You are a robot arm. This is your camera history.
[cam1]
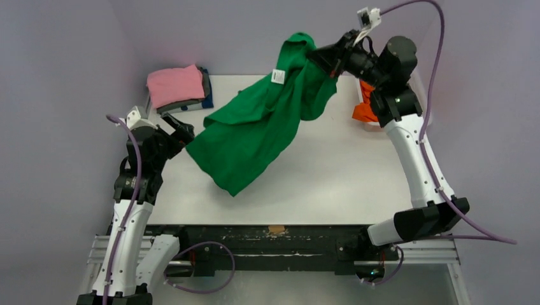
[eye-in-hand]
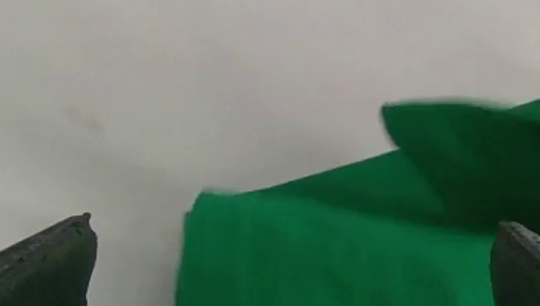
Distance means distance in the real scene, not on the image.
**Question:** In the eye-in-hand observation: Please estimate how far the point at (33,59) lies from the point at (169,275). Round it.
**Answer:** about 15 cm

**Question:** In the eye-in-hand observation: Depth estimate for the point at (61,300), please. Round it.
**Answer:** about 13 cm

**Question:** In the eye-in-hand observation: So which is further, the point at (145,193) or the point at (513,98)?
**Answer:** the point at (513,98)

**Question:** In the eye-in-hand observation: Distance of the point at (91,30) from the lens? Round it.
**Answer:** about 40 cm

